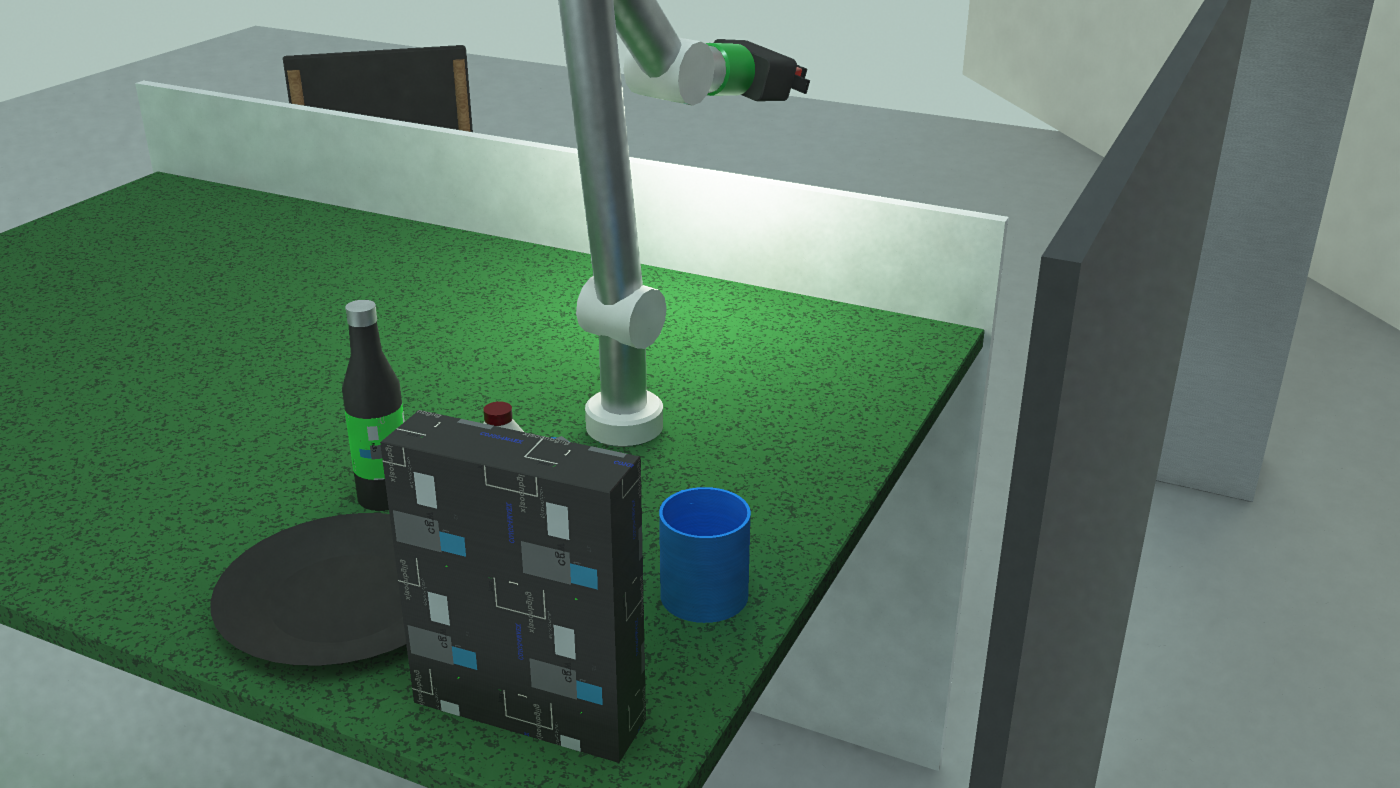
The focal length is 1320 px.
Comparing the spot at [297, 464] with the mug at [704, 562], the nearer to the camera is the mug at [704, 562].
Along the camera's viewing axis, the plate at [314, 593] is 1.3 m out.
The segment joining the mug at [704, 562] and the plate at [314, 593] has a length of 0.4 m.
